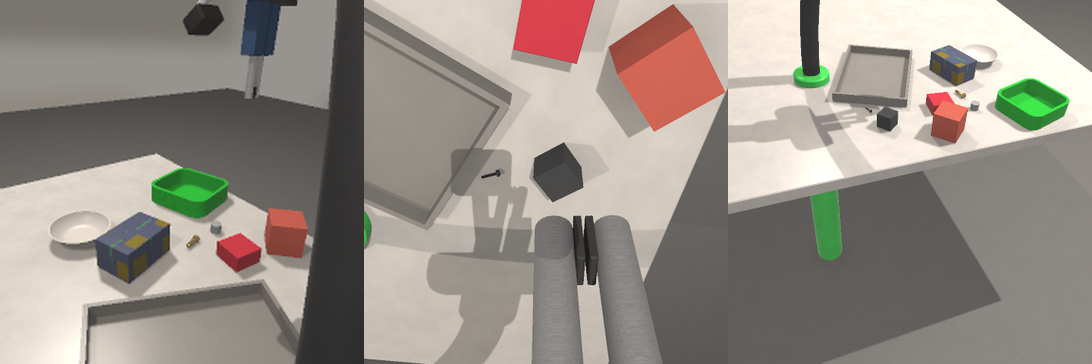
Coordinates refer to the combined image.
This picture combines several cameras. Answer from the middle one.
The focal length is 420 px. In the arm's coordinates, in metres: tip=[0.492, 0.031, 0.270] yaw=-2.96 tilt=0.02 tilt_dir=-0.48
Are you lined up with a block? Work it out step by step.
Block: pixel (553, 28)
Going straight down, the gripper lands at: (562, 2)
Error right in the image ≈ -0.006 m
Error up in the image ≈ -0.018 m
Image right, in the arm's axes = (cos(yaw), sin(yaw)) = (cos(-2.96), sin(-2.96)) = (-0.984, -0.181)
Image up, in the arm's axes = (-sin(yaw), cos(yaw)) = (0.181, -0.984)
Move = error right · image right + error up · image up = -0.006 · (-0.984, -0.181) + (-0.018) · (0.181, -0.984) = (0.003, 0.019) m
New position = tip + move = (0.492, 0.031) + (0.003, 0.019) = (0.495, 0.050) m
Distance to move = √(0.003² + 0.019²) = 0.019 m
Lined up (within 0.02 m)? 0.019 < 0.02, so yes
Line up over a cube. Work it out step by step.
Cube: pixel (666, 68)
Going straight down, the gripper lands at: (562, 2)
Error right in the image ≈ 0.076 m
Error up in the image ≈ -0.037 m
Image right, in the arm's axes = (cos(yaw), sin(yaw)) = (cos(-2.96), sin(-2.96)) = (-0.984, -0.181)
Image up, in the arm's axes = (-sin(yaw), cos(yaw)) = (0.181, -0.984)
Move = error right · image right + error up · image up = 0.076 · (-0.984, -0.181) + (-0.037) · (0.181, -0.984) = (-0.081, 0.023) m
New position = tip + move = (0.492, 0.031) + (-0.081, 0.023) = (0.411, 0.054) m
Distance to move = √((-0.081)² + 0.023²) = 0.084 m
Already lined up (within 0.02 m)? 0.084 ≥ 0.02, so no
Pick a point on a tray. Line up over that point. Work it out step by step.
Tray: pixel (388, 111)
Going straight down, the gripper lands at: (562, 2)
Error right in the image ≈ -0.160 m
Error up in the image ≈ -0.102 m
Image right, in the arm's axes = (cos(yaw), sin(yaw)) = (cos(-2.96), sin(-2.96)) = (-0.984, -0.181)
Image up, in the arm's axes = (-sin(yaw), cos(yaw)) = (0.181, -0.984)
Move = error right · image right + error up · image up = -0.160 · (-0.984, -0.181) + (-0.102) · (0.181, -0.984) = (0.139, 0.129) m
New position = tip + move = (0.492, 0.031) + (0.139, 0.129) = (0.631, 0.160) m
Distance to move = √(0.139² + 0.129²) = 0.190 m
Already lined up (within 0.02 m)? 0.190 ≥ 0.02, so no
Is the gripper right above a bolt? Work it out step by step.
Bolt: pixel (496, 173)
Going straight down, the gripper lands at: (562, 2)
Error right in the image ≈ -0.064 m
Error up in the image ≈ -0.170 m
Image right, in the arm's axes = (cos(yaw), sin(yaw)) = (cos(-2.96), sin(-2.96)) = (-0.984, -0.181)
Image up, in the arm's axes = (-sin(yaw), cos(yaw)) = (0.181, -0.984)
Move = error right · image right + error up · image up = -0.064 · (-0.984, -0.181) + (-0.170) · (0.181, -0.984) = (0.032, 0.179) m
New position = tip + move = (0.492, 0.031) + (0.032, 0.179) = (0.524, 0.210) m
Distance to move = √(0.032² + 0.179²) = 0.182 m
Lined up (within 0.02 m)? 0.182 ≥ 0.02, so no
